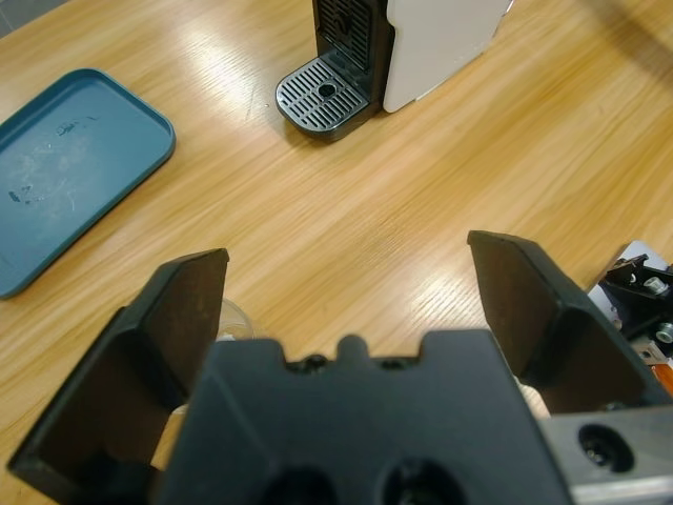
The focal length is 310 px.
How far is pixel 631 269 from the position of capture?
0.272 metres

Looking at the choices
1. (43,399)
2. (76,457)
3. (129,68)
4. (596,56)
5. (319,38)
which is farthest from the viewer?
(596,56)

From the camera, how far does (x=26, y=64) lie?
13.80 inches

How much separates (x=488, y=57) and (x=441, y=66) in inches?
3.80

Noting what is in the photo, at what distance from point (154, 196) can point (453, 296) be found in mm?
308

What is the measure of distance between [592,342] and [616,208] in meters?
0.358

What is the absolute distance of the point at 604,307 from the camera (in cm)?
28.9

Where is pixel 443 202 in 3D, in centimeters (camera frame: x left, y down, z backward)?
(-10.3, -7.3, -32.2)

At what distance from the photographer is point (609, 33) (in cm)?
41.1

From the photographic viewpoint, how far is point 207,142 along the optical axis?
0.330m

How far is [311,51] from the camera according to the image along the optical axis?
373mm

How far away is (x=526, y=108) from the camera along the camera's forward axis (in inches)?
14.27

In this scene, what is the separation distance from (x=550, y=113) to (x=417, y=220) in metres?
0.219

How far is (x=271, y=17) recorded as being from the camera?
1.266 feet

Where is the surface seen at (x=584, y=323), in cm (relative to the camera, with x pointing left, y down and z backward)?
(-5.6, 1.2, -7.2)

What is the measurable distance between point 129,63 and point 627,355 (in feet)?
1.631

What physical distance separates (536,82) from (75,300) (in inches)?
21.60

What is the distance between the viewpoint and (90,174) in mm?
311

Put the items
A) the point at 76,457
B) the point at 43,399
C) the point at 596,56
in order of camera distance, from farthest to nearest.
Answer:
the point at 596,56, the point at 43,399, the point at 76,457

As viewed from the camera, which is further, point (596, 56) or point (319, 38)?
point (596, 56)

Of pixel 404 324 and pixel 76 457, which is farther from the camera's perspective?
pixel 404 324

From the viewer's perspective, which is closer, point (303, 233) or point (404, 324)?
point (404, 324)

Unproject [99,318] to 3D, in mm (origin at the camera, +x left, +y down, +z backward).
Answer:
(215, 40, -273)
